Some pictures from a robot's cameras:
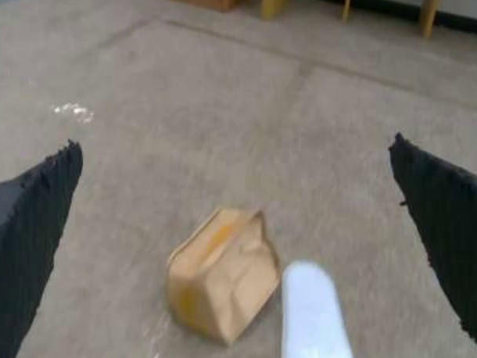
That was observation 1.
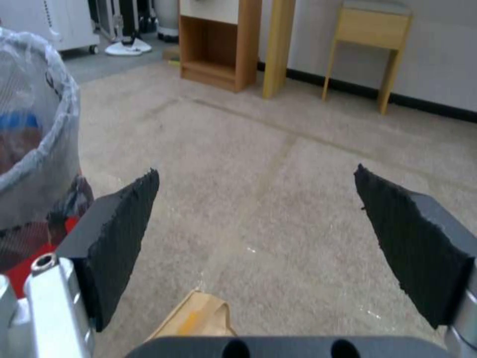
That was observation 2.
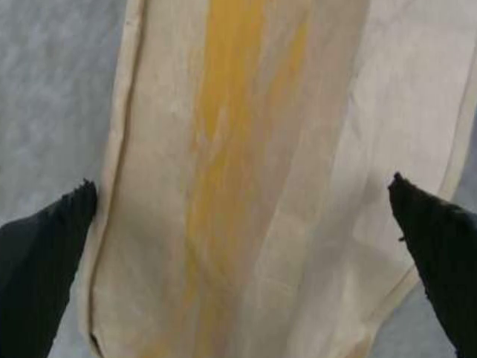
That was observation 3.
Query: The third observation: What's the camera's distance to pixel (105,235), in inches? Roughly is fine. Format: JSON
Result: {"estimate_in": 5}
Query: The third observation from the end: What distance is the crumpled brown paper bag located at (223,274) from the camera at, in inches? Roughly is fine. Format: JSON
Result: {"estimate_in": 20}
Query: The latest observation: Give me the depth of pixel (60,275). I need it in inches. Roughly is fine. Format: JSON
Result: {"estimate_in": 4}
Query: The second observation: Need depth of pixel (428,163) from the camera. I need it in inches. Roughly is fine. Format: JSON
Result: {"estimate_in": 38}
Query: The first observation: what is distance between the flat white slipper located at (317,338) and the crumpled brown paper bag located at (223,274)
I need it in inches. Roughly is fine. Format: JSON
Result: {"estimate_in": 6}
